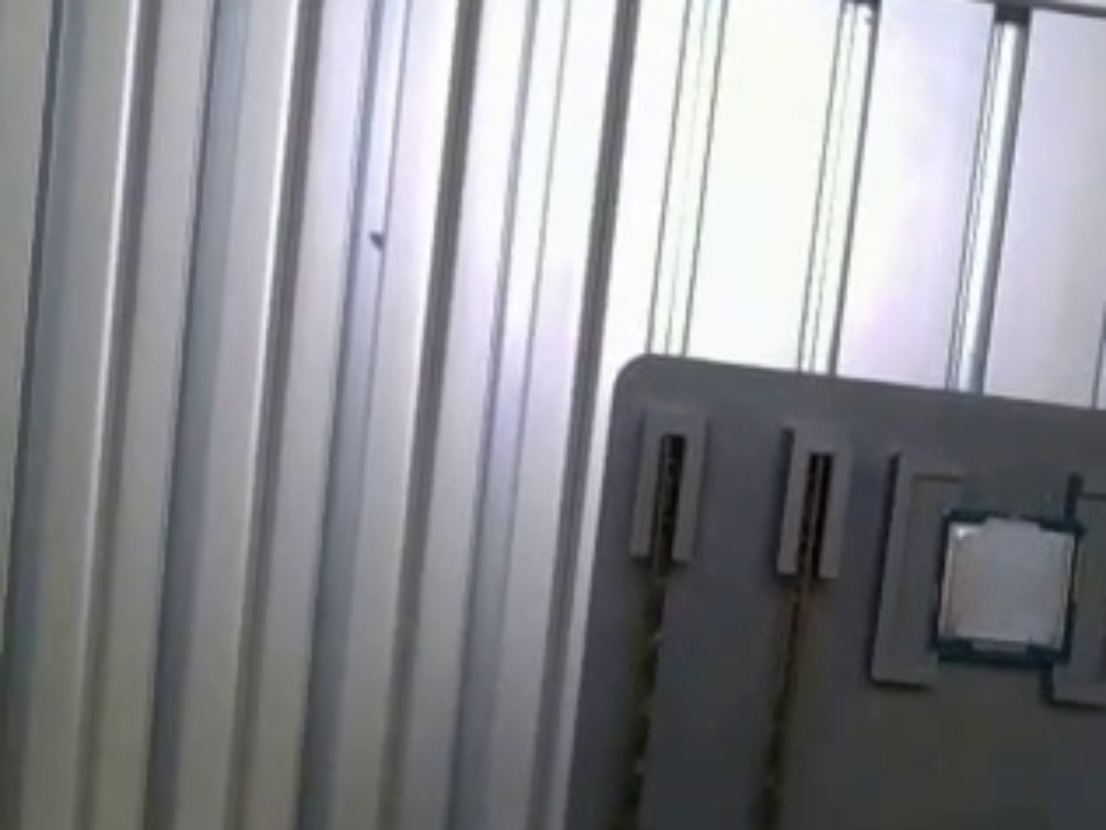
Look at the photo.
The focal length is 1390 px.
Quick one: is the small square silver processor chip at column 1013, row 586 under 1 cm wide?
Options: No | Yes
No
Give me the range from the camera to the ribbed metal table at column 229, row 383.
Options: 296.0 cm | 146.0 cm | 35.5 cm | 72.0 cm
35.5 cm
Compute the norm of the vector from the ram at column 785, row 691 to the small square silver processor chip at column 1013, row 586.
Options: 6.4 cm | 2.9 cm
6.4 cm
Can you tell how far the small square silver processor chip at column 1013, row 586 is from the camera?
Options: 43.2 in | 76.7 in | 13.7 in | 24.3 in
13.7 in
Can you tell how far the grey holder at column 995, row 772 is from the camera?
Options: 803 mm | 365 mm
365 mm
